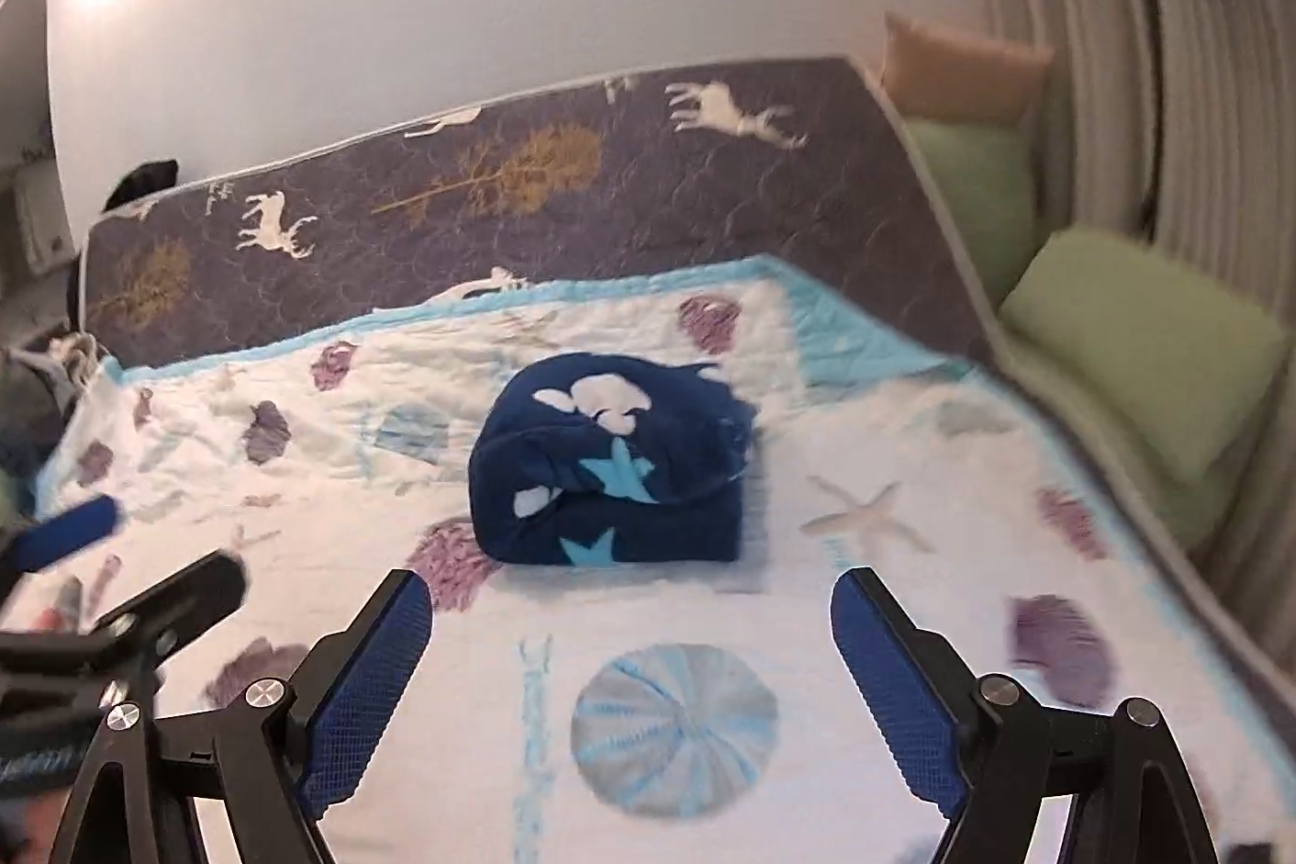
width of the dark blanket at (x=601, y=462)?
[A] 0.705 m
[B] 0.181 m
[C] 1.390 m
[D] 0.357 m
B
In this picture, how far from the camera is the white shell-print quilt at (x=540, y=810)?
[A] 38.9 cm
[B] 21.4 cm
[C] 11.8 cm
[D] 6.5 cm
B
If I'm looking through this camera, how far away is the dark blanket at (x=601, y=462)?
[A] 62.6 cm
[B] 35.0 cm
B
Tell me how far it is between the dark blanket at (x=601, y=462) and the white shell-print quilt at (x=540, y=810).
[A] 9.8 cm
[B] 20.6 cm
B
